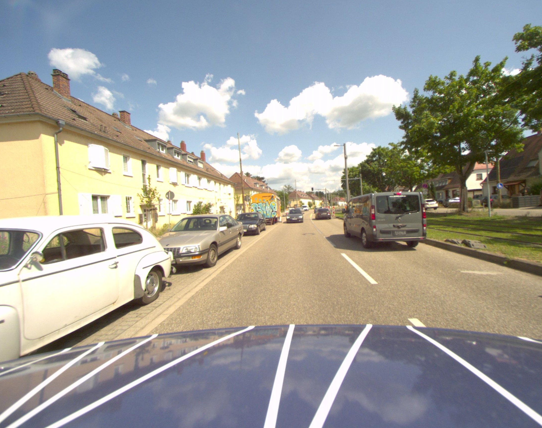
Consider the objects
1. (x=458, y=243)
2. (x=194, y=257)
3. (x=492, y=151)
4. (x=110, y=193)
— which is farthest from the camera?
(x=492, y=151)

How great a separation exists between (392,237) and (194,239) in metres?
5.54

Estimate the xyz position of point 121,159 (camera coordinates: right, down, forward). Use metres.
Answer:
(-9.91, -3.67, 16.36)

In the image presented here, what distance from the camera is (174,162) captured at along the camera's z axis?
2291 centimetres

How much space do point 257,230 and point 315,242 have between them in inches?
160

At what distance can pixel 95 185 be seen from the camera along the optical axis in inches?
566

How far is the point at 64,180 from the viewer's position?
41.8ft

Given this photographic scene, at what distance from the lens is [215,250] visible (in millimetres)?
6661

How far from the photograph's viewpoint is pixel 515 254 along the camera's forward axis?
575 centimetres

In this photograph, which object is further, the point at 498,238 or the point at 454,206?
the point at 454,206

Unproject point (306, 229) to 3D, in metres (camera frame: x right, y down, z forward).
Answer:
(2.74, 1.17, 17.14)

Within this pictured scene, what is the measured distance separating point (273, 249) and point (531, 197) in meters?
29.4

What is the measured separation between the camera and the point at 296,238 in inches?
496

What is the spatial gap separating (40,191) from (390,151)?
3356 centimetres

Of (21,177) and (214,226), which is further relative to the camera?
(21,177)

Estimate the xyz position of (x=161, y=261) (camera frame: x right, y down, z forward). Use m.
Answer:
(-2.04, 0.90, 4.55)

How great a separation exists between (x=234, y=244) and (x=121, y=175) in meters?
12.3

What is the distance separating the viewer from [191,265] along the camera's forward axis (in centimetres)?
567

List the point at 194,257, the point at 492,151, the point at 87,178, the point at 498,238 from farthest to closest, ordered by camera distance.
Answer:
the point at 492,151
the point at 87,178
the point at 498,238
the point at 194,257

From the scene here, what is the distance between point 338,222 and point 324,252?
1452 centimetres

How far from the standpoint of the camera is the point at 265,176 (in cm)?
8033

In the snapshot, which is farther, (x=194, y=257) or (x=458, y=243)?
(x=458, y=243)

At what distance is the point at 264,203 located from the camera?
868 inches
